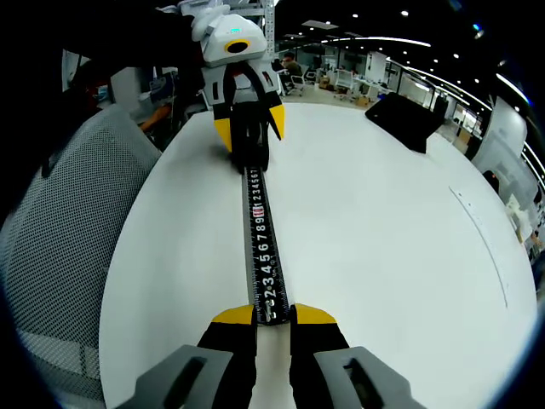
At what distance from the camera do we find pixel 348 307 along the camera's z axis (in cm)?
12.4

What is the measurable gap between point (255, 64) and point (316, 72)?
502.1cm

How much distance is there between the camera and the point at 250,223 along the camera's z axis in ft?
0.543

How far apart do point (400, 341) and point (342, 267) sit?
3.60 inches

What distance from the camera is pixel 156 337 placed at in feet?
0.334

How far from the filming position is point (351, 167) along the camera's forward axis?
244 mm

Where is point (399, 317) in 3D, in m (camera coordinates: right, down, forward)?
(0.108, 0.088, 0.110)

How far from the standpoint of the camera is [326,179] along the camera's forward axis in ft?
0.741

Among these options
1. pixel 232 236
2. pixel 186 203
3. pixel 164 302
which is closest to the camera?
pixel 164 302

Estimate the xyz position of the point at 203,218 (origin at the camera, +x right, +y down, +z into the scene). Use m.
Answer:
(-0.077, 0.002, 0.185)

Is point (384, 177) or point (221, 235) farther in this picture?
point (384, 177)

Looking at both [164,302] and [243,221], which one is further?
[243,221]

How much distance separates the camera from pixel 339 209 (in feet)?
0.630

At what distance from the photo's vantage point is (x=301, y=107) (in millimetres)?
477

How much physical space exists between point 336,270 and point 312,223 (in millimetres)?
55

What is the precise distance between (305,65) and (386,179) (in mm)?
5057

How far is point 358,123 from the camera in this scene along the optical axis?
1.272 ft
